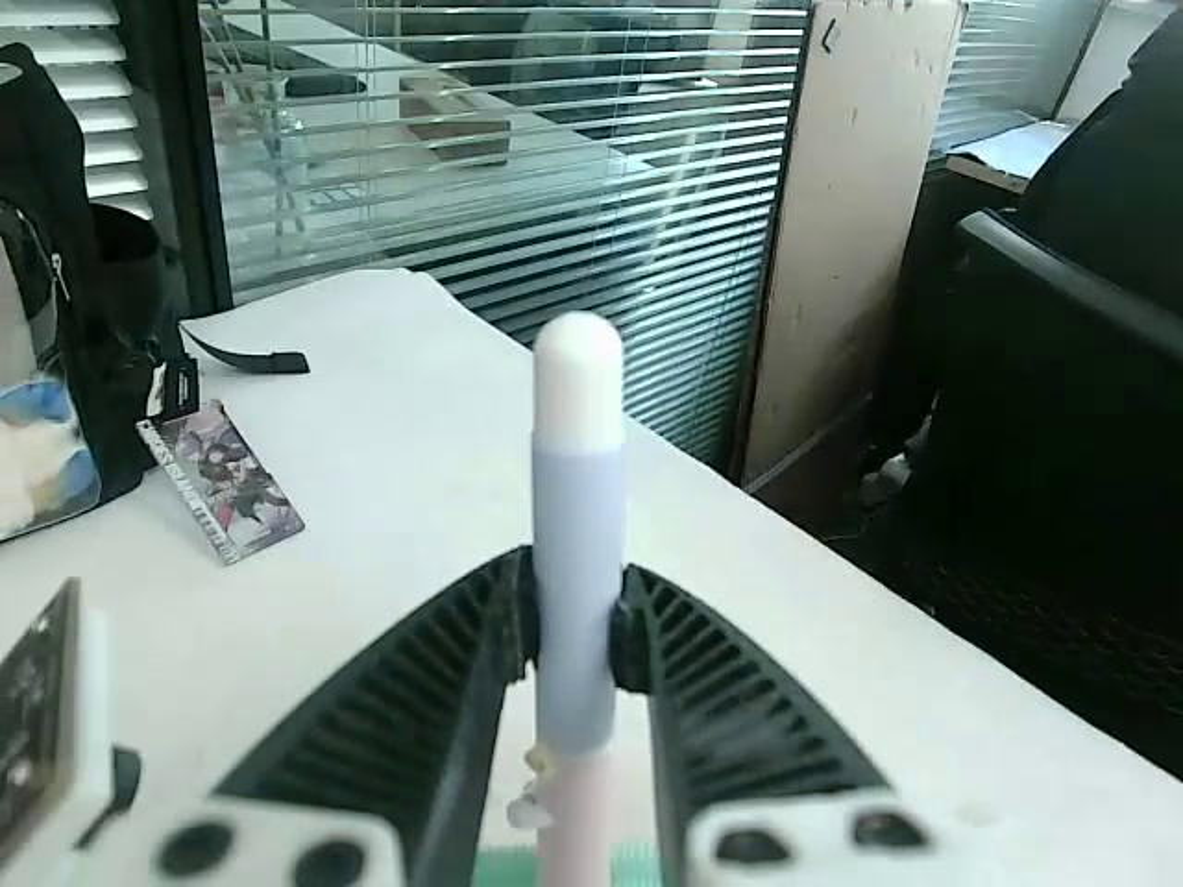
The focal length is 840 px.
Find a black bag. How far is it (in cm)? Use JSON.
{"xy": [54, 352], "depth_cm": 37.5}
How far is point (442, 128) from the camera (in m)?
0.712
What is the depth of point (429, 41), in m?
0.664
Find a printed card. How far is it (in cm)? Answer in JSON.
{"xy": [220, 488], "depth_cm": 42.2}
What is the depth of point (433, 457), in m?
0.526
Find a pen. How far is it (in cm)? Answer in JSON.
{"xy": [572, 481], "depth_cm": 12.2}
